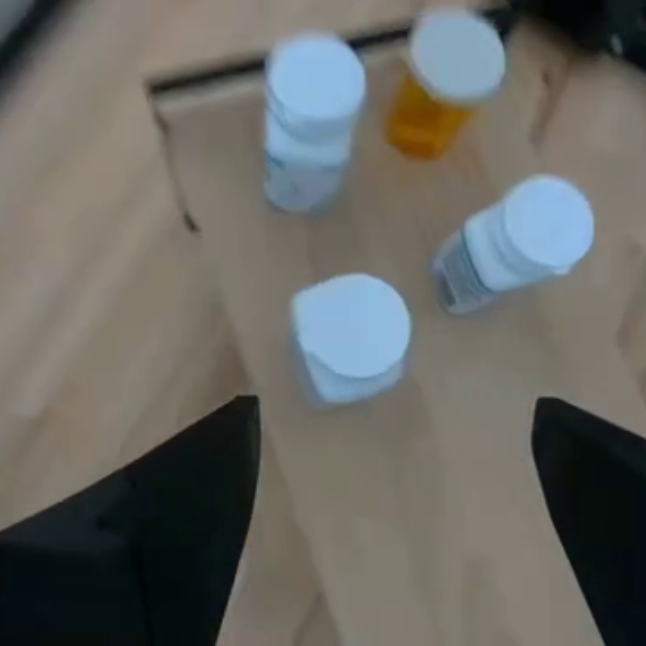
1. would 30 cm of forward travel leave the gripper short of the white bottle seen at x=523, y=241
no
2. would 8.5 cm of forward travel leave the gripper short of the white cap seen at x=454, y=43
yes
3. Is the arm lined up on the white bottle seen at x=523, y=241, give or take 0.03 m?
no
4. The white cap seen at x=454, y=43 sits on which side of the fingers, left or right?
right
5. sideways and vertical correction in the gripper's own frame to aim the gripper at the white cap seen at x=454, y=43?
3.6 cm right, 8.8 cm up
